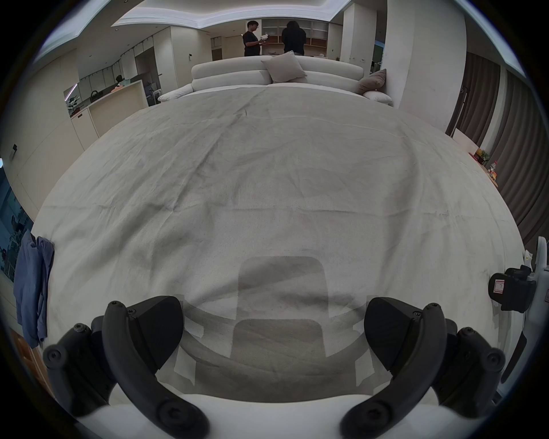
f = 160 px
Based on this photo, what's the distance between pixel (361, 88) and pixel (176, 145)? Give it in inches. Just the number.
81.4
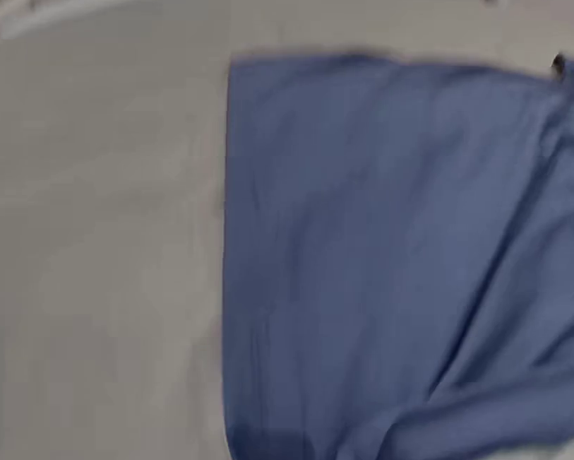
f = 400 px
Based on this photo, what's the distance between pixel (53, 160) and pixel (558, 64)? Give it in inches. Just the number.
26.6
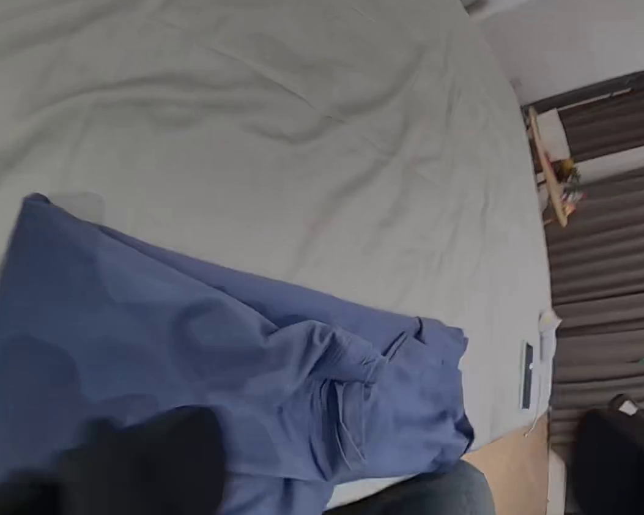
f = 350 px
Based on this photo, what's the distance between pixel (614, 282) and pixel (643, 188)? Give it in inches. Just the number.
38.6
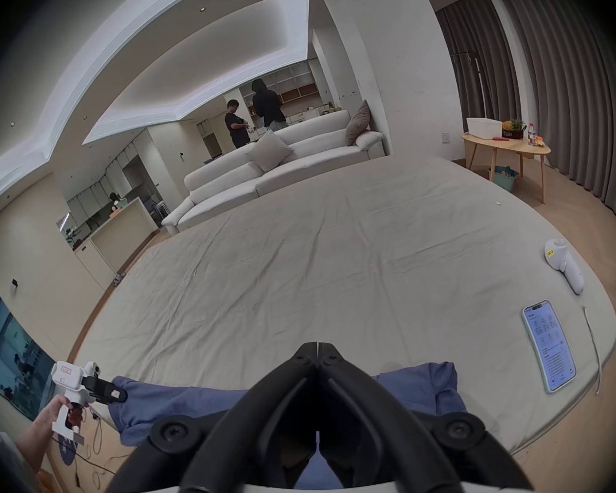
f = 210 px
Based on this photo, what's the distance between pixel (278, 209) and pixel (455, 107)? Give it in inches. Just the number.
76.0
